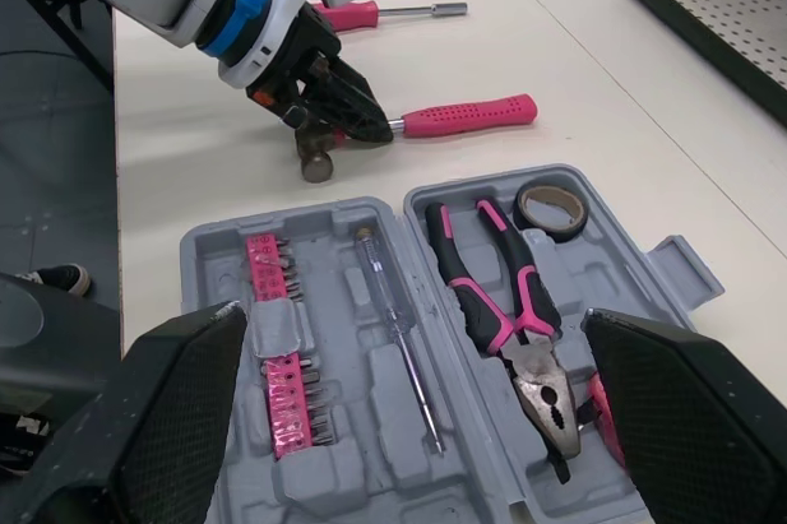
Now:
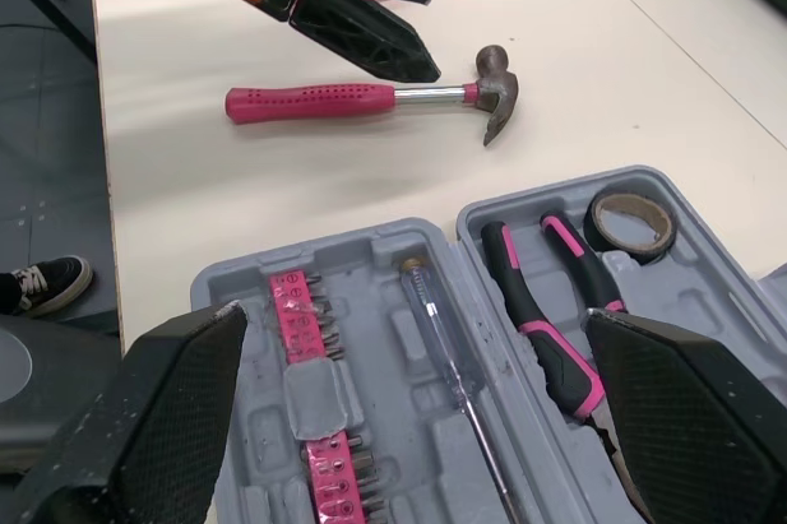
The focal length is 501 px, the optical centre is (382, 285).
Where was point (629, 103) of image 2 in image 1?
[563, 120]
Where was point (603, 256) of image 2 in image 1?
[523, 232]
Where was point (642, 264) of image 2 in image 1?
[557, 241]
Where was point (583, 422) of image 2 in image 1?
[493, 355]
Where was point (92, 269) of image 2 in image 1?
[90, 278]
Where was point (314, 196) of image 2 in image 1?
[290, 182]
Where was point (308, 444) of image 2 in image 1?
[266, 361]
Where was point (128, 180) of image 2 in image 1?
[134, 164]
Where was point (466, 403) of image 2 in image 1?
[398, 337]
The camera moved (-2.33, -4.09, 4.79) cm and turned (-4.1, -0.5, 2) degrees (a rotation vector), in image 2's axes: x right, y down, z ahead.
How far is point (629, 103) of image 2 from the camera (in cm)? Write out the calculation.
Match in image 1: (563, 120)
Lens distortion: small
Corrected for the turn = (563, 120) rotated by (4.1, 0.5, -2) degrees = (566, 72)
Disparity in x = 566 - 629 = -63 px
Pixels from centre = 566 - 382 = 184 px
Depth = (focal length × move right - pixels from centre × move ahead) / disparity = (501 × (-2.33) - 184 × 4.79) / (-63) = (-1167.33 - 881.36) / (-63) = -2048.69 / (-63) = 32.5 cm
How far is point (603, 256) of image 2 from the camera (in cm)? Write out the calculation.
Match in image 1: (523, 232)
Lens distortion: small
Corrected for the turn = (523, 232) rotated by (4.1, 0.5, -2) degrees = (527, 190)
Disparity in x = 527 - 603 = -76 px
Pixels from centre = 527 - 382 = 145 px
Depth = (focal length × move right - pixels from centre × move ahead) / disparity = (501 × (-2.33) - 145 × 4.79) / (-76) = (-1167.33 - 694.55) / (-76) = -1861.88 / (-76) = 24.5 cm
